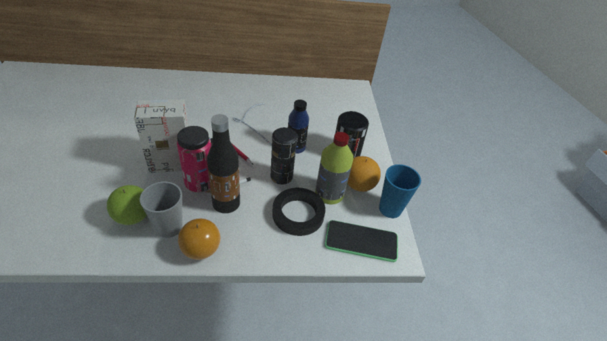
[INFO] the spot at (469,122) to the box near (160,132) dist (centimeters): 223.6
[INFO] the spot at (410,179) to the bottle near (299,124) dist (centimeters): 27.9
[INFO] the can near (283,155) to the spot at (378,126) dist (centimeters): 36.8
[INFO] the spot at (339,235) to the spot at (340,130) dist (centimeters): 25.0
[INFO] the spot at (364,120) to the spot at (82,113) dist (centimeters): 72.2
[INFO] range to the box near (160,132) (centimeters): 80.5
